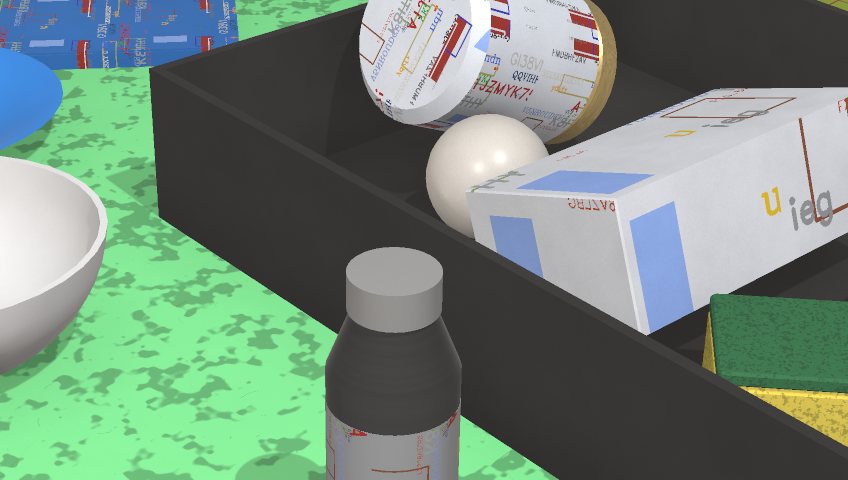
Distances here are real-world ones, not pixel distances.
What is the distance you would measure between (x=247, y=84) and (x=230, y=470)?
22.8 cm

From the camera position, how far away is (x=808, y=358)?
0.626 meters

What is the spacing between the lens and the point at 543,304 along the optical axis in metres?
0.600

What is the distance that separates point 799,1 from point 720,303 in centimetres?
24.5

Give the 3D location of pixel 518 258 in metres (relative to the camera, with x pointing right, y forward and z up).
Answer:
(0.038, 0.691, -0.007)

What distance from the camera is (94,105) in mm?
899

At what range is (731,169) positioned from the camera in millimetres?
676

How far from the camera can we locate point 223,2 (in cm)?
100.3

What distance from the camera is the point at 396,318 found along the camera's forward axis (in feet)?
1.700

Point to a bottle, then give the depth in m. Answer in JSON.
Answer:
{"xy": [393, 374], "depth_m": 0.524}

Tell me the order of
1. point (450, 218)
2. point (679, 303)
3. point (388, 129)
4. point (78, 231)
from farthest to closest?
1. point (388, 129)
2. point (450, 218)
3. point (78, 231)
4. point (679, 303)

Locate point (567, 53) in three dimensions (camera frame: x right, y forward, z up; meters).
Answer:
(0.066, 0.786, 0.086)

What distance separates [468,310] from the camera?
0.634 meters

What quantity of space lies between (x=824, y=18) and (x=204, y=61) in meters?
0.304

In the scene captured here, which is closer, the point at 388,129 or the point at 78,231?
the point at 78,231

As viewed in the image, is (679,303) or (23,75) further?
(23,75)

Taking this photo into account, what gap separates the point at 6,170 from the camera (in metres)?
0.726

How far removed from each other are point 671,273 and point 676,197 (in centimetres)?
2.9

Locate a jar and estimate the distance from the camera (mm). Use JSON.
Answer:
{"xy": [489, 62], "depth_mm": 751}
